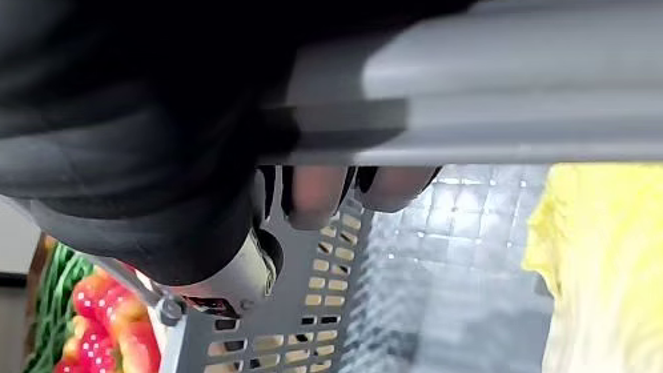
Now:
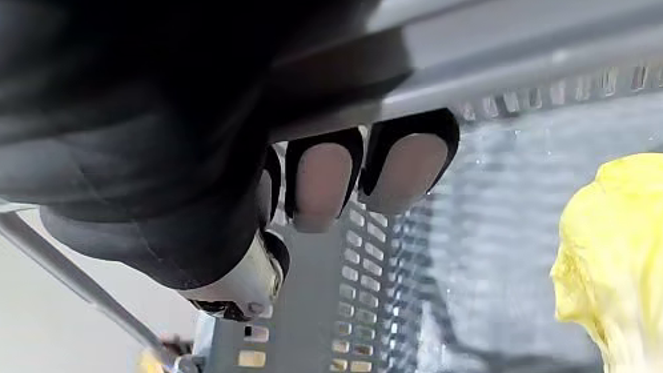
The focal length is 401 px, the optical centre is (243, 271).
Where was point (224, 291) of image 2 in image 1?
on the gripper
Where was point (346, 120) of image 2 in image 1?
on the gripper
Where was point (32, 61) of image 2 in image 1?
on the gripper
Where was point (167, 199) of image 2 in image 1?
on the gripper
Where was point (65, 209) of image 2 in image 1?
on the gripper
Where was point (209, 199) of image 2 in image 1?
on the gripper
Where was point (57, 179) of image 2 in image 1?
on the gripper
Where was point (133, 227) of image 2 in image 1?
on the gripper
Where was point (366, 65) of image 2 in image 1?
on the gripper
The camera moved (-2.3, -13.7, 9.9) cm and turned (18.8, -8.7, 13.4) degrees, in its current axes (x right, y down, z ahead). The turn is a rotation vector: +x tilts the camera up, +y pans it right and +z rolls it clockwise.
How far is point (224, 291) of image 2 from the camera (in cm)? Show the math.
In image 1: it moves with the camera, so can't triangulate
Depth by eye: about 10.4 cm
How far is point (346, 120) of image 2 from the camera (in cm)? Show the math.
In image 1: it moves with the camera, so can't triangulate
Depth by eye: about 7.0 cm
